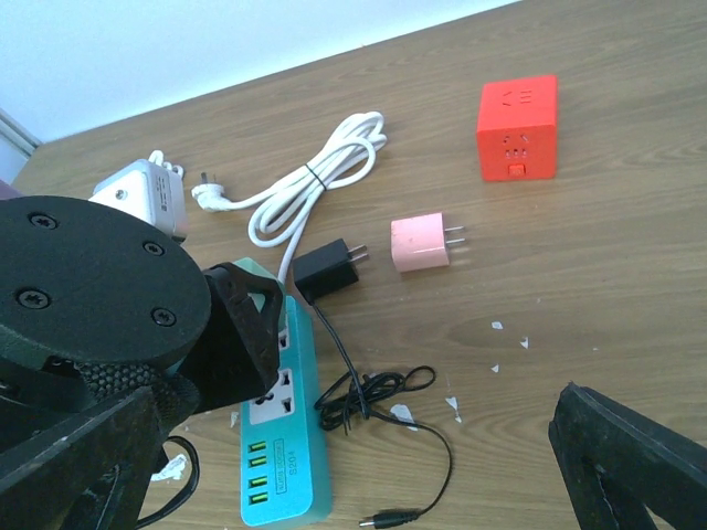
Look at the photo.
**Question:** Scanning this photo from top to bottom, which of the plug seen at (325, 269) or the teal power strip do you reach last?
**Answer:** the teal power strip

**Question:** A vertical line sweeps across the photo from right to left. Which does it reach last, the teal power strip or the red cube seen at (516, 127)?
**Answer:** the teal power strip

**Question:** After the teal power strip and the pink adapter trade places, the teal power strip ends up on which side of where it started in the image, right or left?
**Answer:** right

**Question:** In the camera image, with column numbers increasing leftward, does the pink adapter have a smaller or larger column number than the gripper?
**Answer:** smaller

